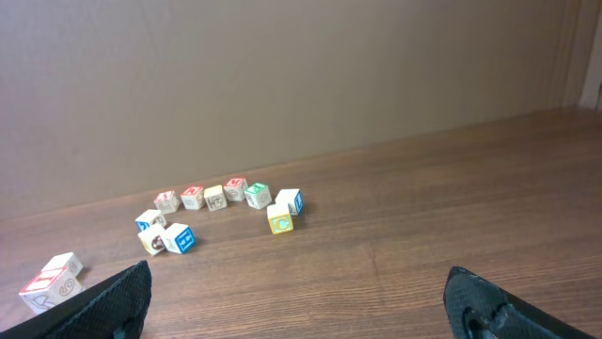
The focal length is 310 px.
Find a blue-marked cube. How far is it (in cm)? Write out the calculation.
Position in the image: (179, 238)
Edges: (167, 248), (190, 229)
Apparent size = sqrt((190 - 167)**2 + (248 - 229)**2) = 30 px
Actual size ~ 4.3 cm
Depth = focal length * actual size / apparent size = 310 * 4.3 / 30 = 44.4 cm
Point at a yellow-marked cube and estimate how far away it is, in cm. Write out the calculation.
Position in the image: (278, 215)
Edges: (276, 205), (283, 232)
Apparent size = sqrt((283 - 276)**2 + (232 - 205)**2) = 28 px
Actual size ~ 3.9 cm
Depth = focal length * actual size / apparent size = 310 * 3.9 / 28 = 43.2 cm
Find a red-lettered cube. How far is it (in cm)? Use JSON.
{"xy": [53, 286], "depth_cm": 28.2}
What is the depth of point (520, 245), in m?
0.322
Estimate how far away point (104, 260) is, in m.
0.459
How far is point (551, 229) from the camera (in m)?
0.332
